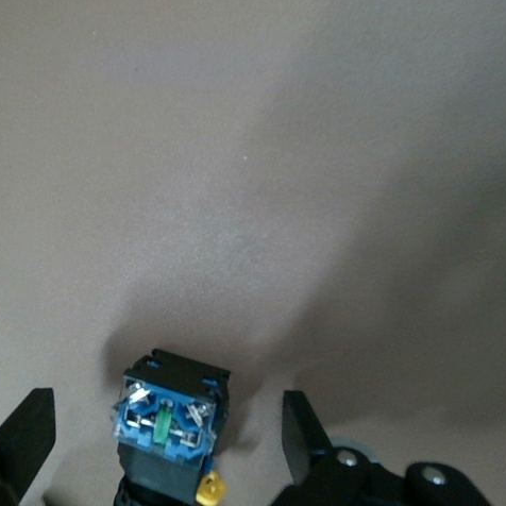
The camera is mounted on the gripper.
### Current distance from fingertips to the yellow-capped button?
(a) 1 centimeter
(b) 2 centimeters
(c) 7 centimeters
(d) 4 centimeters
(d)

